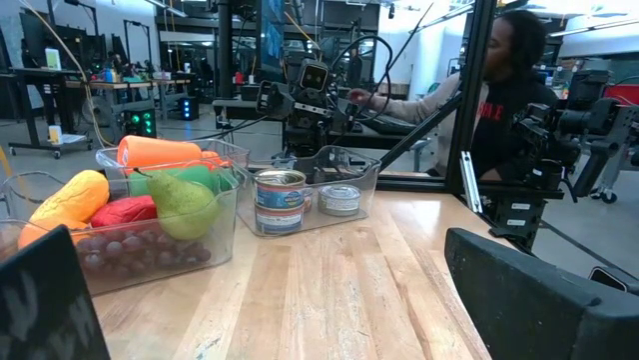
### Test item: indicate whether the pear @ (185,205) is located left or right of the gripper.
I'd say left.

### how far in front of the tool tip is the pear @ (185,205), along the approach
26.0 centimeters in the pointing direction.

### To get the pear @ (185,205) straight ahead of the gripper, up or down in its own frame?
The gripper should go down.

